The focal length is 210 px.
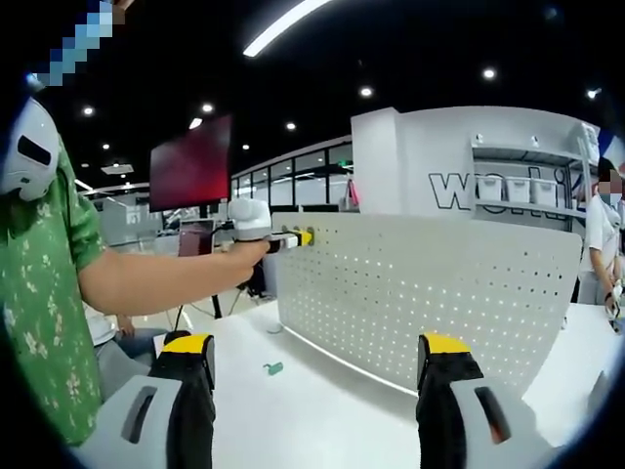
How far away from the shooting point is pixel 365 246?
383mm

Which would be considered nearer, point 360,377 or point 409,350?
point 409,350

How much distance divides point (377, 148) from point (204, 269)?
2764 mm

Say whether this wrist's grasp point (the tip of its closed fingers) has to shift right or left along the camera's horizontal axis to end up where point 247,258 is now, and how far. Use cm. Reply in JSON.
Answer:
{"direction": "left", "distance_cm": 12.8}

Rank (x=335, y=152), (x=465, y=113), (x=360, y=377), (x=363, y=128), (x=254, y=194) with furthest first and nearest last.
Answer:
(x=254, y=194)
(x=335, y=152)
(x=363, y=128)
(x=465, y=113)
(x=360, y=377)

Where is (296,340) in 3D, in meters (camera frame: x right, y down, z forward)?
(-0.058, 0.296, 0.568)

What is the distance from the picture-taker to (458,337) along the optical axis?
26.0 cm

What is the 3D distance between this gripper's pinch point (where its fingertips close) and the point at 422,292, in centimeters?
24.9

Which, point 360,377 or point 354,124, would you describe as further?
point 354,124

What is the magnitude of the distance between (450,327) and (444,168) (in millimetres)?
2602

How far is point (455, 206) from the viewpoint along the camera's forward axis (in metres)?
2.135

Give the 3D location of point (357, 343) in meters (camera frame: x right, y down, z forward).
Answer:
(0.096, 0.231, 0.423)

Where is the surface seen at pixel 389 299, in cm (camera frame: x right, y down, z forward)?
(13.7, 10.8, 35.8)

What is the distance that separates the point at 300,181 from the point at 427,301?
469.2 cm

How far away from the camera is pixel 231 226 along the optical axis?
1.134ft

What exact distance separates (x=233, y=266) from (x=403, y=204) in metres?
2.628

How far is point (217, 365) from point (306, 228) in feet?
1.420

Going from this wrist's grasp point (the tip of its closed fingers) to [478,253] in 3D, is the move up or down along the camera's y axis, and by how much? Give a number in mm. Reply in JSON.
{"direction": "up", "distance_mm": 38}

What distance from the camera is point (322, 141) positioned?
3.987 meters

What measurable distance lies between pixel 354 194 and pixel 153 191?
8.049ft

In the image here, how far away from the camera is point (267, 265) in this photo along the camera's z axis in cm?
267.7

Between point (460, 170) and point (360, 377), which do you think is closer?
point (360, 377)

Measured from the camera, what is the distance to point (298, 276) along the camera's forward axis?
1.789ft

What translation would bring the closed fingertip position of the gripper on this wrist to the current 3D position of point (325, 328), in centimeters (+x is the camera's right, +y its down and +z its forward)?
(1.4, 16.6, 36.6)

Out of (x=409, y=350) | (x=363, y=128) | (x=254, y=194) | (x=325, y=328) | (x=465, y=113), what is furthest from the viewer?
(x=254, y=194)

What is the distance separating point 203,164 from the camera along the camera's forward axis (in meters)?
0.681

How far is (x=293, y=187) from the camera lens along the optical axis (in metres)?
4.765
